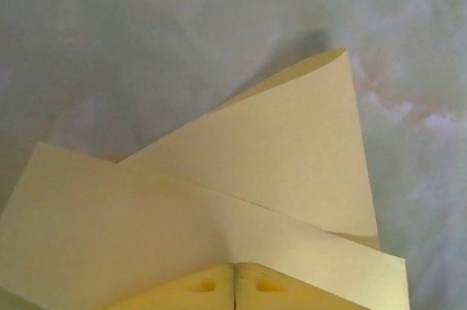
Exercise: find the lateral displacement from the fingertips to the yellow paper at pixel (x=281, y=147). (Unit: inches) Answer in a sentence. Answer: Relative to the jaws, the side-to-side position of the yellow paper at pixel (x=281, y=147) is 0.4 inches to the right.
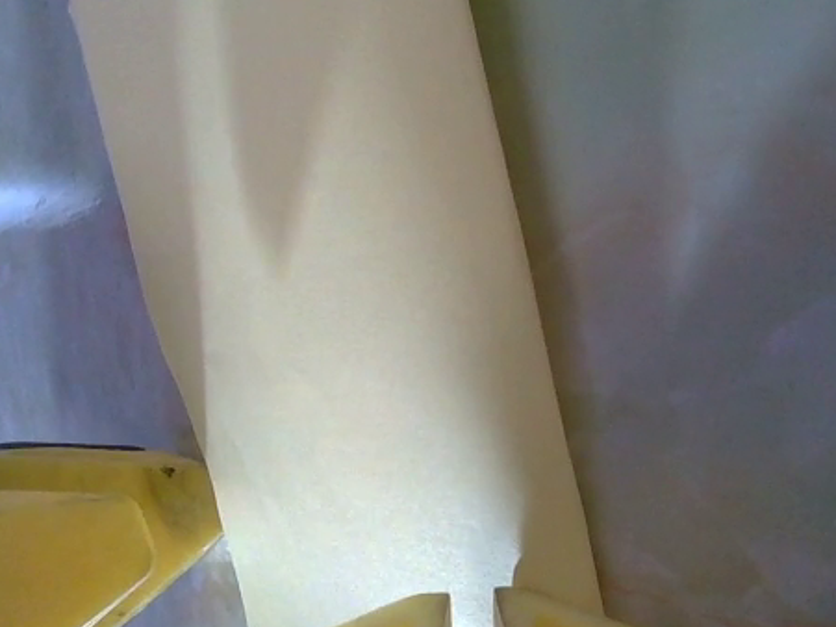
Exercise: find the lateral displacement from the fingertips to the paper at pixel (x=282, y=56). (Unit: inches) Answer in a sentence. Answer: Relative to the jaws, the side-to-side position of the paper at pixel (x=282, y=56) is 1.2 inches to the left.
